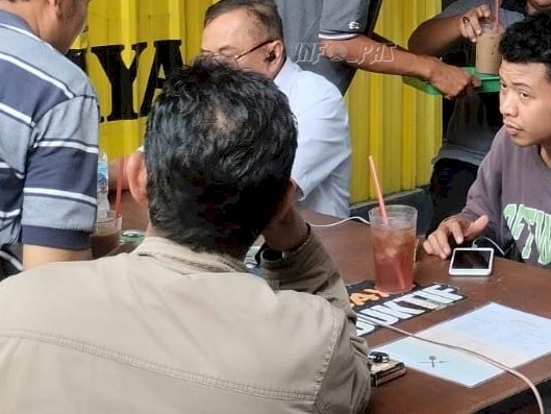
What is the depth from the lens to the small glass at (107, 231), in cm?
292.6
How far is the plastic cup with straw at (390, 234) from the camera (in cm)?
284.2
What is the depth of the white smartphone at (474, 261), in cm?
300.6
